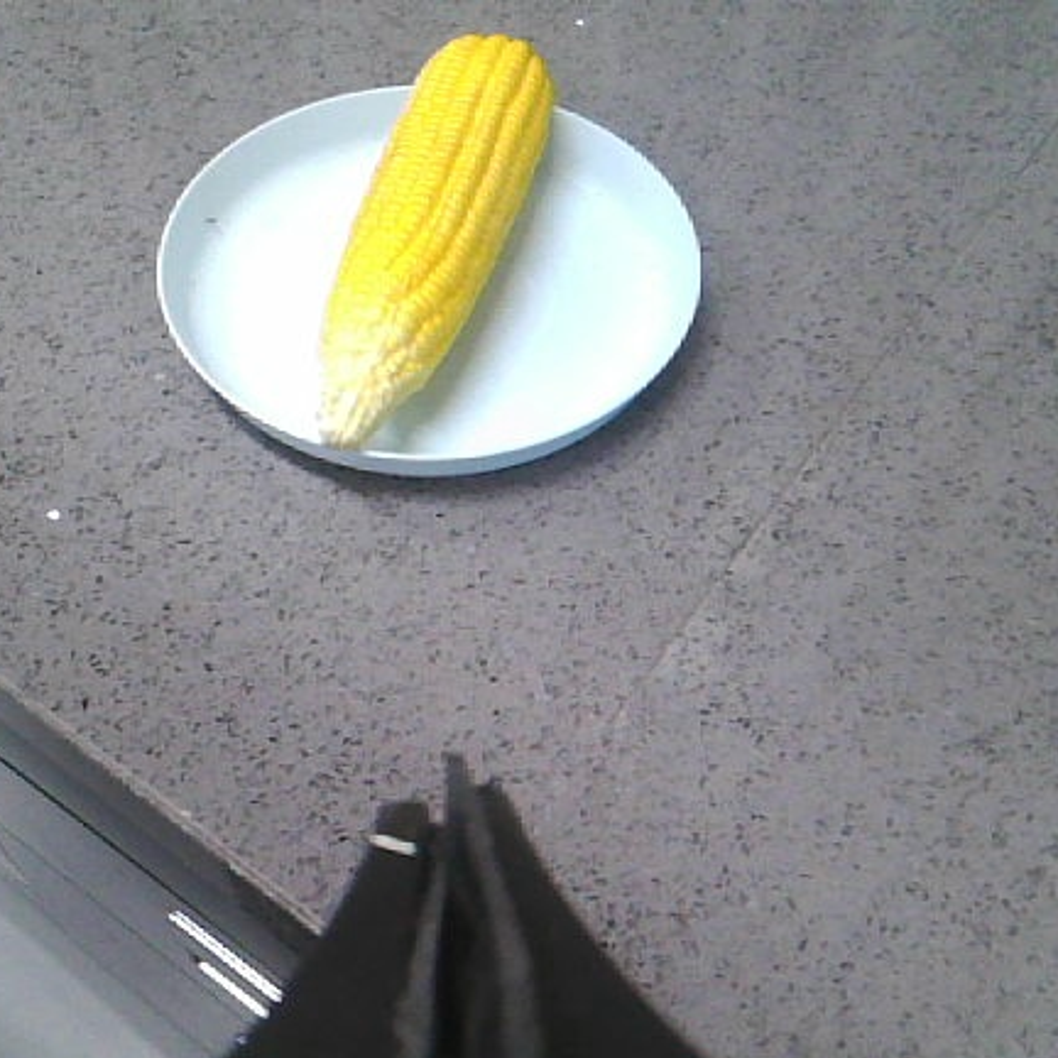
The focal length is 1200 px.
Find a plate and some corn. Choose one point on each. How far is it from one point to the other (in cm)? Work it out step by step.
Plate: at (586, 307), depth ≈ 42.0 cm
Corn: at (454, 172), depth ≈ 39.0 cm
Difference in the image plane ≈ 6.0 cm
Depth difference = 42.0 - 39.0 = 3.0 cm
Straight-line distance = √(difference in the image plane² + depth difference²) = √(6.0² + 3.0²) = 6.7 cm
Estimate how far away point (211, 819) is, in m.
0.317
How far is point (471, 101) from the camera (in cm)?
40.8
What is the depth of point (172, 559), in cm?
36.4
